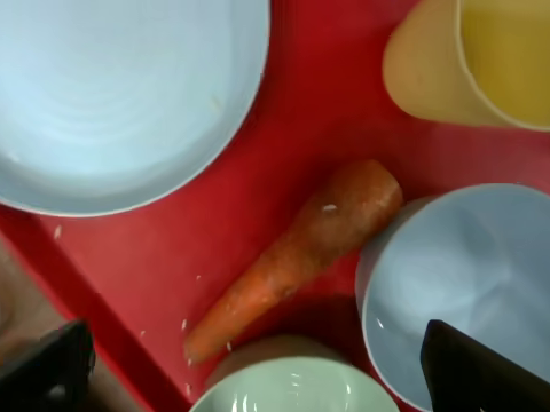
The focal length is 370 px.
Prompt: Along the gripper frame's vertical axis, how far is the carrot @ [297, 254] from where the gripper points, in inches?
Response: Down: 1.1 inches

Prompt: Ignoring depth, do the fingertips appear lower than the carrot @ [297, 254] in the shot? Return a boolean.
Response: True

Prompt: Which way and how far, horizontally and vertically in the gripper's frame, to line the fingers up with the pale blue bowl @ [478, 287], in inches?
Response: Right: 5.1 inches; down: 2.7 inches

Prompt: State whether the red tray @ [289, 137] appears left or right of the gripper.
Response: Right

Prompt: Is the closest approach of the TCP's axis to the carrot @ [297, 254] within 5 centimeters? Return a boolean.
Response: True

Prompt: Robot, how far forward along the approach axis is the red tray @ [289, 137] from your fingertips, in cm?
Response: 12.7 centimeters

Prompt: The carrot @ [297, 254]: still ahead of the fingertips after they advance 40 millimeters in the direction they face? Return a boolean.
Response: True

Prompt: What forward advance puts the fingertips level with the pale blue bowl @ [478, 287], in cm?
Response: 10.6 centimeters

